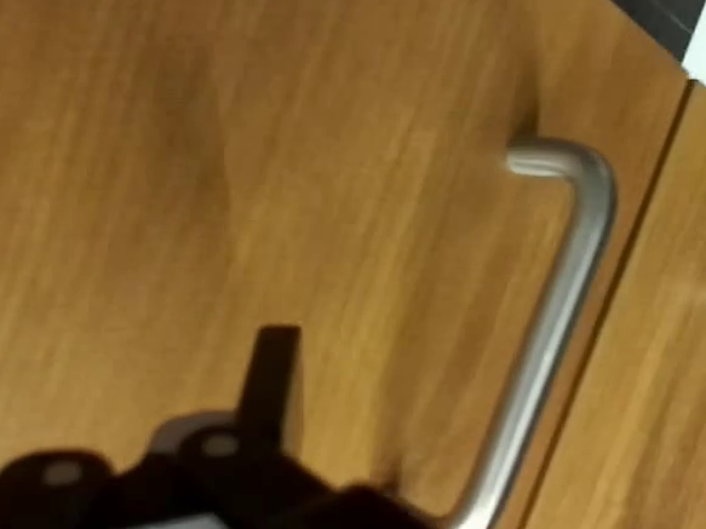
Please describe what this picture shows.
The picture shows a wood-grain cupboard front with a curved silver metal handle, next to a seam with a neighbouring wooden panel, while part of a dark gripper appears at the lower left.
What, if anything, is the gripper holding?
The gripper does not appear to be holding anything.
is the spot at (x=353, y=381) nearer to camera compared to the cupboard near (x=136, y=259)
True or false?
False
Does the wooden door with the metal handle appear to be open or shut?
The door appears to be shut.
